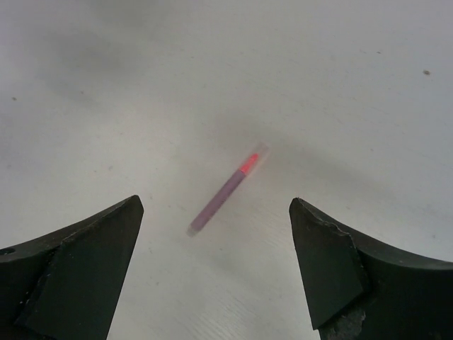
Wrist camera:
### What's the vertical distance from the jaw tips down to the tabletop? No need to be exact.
The tips are 139mm up.

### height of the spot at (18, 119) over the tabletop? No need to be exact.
Its height is 0mm.

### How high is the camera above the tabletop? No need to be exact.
It's 283mm up.

